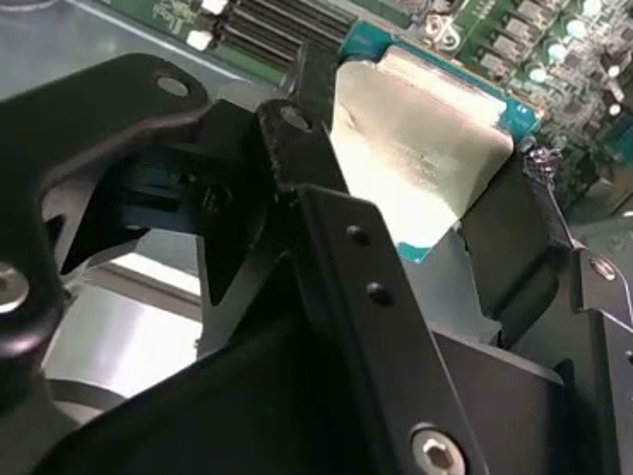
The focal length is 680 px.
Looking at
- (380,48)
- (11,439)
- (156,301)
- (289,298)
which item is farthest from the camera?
(156,301)

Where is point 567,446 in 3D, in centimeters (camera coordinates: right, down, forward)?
(3.1, 2.6, 8.3)

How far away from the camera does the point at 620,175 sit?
33.9 centimetres

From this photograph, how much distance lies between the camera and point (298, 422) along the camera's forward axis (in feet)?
0.234

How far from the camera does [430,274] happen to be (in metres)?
0.299

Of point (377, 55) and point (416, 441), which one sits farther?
point (377, 55)

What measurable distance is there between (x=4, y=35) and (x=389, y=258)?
0.809ft

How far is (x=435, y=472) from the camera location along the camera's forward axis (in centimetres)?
6.4

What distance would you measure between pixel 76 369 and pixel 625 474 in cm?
36.7

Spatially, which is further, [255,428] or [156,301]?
[156,301]

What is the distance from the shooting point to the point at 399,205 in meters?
0.153

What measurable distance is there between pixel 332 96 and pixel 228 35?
21.2 cm

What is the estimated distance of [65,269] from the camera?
97 mm

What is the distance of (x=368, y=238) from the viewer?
0.089 metres

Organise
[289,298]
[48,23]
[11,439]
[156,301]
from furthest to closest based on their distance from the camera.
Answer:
[48,23], [156,301], [289,298], [11,439]

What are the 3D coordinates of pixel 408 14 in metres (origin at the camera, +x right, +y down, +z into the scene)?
(0.042, -0.103, 0.303)

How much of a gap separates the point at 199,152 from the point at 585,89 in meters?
0.276

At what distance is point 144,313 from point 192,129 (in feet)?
1.121

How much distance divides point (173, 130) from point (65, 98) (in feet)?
0.050

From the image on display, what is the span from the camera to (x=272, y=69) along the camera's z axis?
33.2 cm

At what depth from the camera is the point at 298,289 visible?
8.7 cm

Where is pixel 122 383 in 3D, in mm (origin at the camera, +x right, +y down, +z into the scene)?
(-109, 82, 402)

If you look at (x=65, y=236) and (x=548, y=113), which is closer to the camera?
(x=65, y=236)
